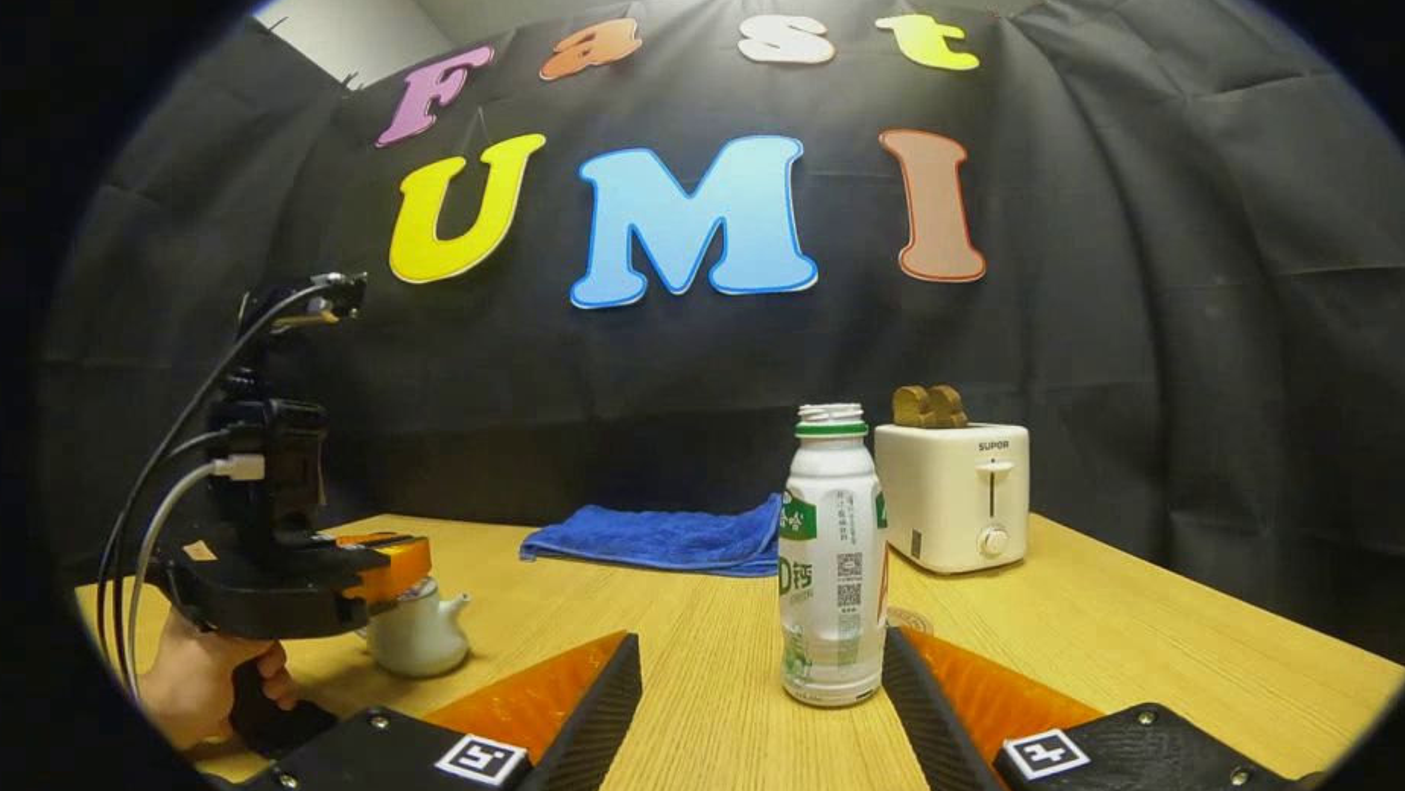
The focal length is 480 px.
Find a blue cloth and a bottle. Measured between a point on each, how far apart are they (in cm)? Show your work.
Blue cloth: at (671, 542), depth: about 53.4 cm
Bottle: at (834, 527), depth: about 24.3 cm
Difference across the image: about 16.3 cm
Depth difference = 53.4 - 24.3 = 29.1 cm
Straight-line distance = sqrt(difference across the image^2 + depth difference^2) = sqrt(16.3^2 + 29.1^2) = 33.4 cm
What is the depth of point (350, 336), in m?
0.644
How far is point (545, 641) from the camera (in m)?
0.327
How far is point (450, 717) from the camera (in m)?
0.078
